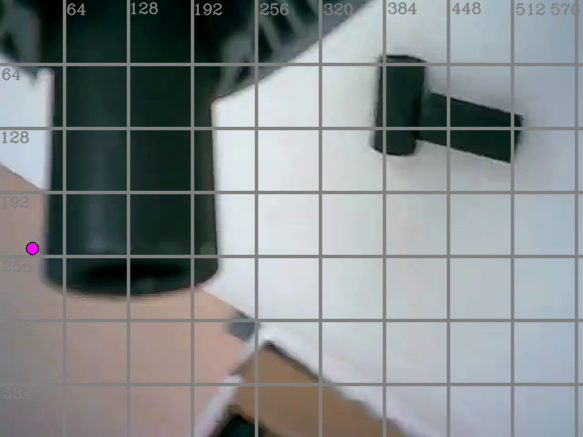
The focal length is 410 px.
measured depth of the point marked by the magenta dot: 317 mm
